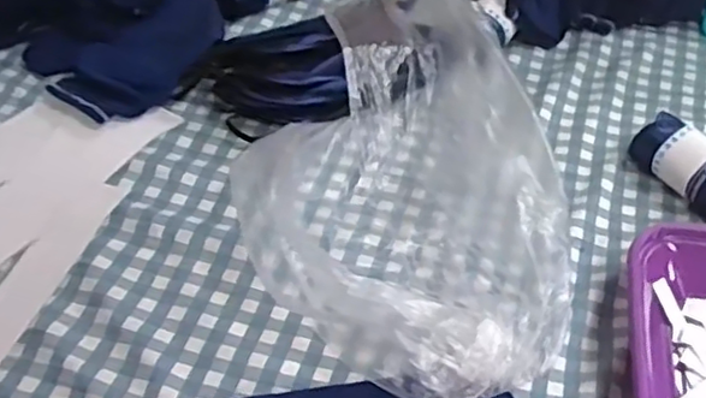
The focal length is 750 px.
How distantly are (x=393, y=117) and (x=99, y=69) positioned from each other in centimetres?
23.1

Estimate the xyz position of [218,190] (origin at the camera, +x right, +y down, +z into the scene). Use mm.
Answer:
(-95, -5, 559)

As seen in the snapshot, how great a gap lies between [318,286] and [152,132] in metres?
0.20

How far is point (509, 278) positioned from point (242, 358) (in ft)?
0.59

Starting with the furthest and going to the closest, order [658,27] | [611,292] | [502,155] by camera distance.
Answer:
[658,27] > [502,155] > [611,292]

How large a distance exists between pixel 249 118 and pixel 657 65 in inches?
14.49

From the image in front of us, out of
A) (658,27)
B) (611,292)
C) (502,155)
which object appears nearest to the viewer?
(611,292)

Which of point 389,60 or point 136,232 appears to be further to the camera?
point 389,60

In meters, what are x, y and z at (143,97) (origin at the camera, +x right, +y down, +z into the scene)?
(-0.159, -0.077, 0.615)

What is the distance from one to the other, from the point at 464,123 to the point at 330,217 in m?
0.13

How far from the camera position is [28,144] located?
22.83 inches

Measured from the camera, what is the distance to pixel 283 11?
2.325 feet

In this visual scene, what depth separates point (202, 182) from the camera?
0.57m

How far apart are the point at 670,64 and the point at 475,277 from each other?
327 mm

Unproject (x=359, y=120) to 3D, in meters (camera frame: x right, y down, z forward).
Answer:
(0.006, -0.059, 0.577)

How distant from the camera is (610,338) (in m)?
0.46

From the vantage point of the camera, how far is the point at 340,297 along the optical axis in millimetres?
485

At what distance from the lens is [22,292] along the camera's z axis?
49.2 cm

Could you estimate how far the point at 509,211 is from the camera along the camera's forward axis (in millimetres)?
526

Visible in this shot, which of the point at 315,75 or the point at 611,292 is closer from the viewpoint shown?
the point at 611,292

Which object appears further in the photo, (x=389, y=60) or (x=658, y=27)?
(x=658, y=27)

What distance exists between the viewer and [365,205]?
54.6 centimetres

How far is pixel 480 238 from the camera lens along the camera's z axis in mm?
524
